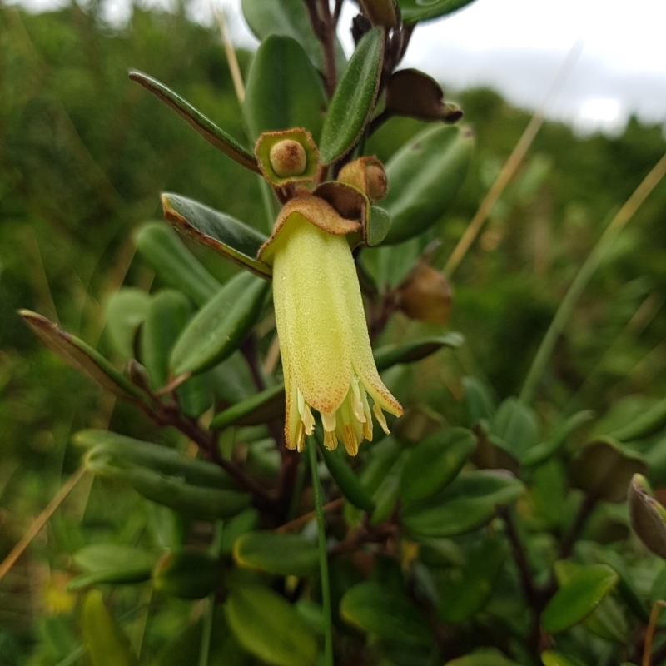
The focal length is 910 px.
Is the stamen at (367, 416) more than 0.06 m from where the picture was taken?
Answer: Yes
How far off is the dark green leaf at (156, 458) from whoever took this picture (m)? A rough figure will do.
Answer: 0.14 m
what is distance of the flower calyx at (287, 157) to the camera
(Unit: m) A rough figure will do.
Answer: 0.11 m
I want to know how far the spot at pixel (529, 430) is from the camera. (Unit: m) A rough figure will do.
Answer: 0.17 m
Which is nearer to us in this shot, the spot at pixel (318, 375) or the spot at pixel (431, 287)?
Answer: The spot at pixel (318, 375)
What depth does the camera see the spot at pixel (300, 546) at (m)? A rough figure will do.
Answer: 0.14 m
